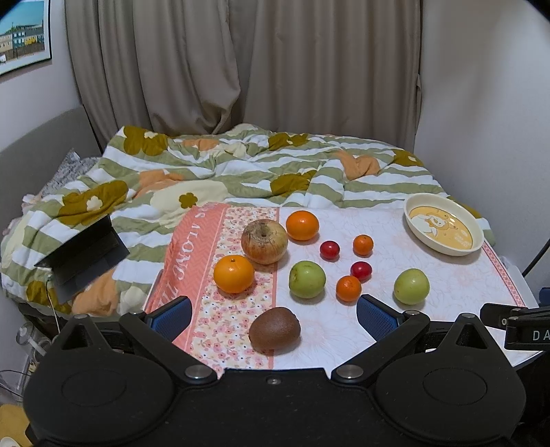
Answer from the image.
### Estimate the real-world distance between pixel (80, 266) and pixel (258, 158). In inches, please.
As the crow flies, pixel (80, 266) to pixel (258, 158) is 34.5 in.

### How much distance lies between pixel (328, 268) and pixel (382, 266), point to point in inches?
A straight line from pixel (328, 268) to pixel (382, 266) would be 3.7 in long.

### Camera-to-pixel (173, 57) range in inches?
Relative to the camera, pixel (173, 57) sits at a depth of 41.7 in.

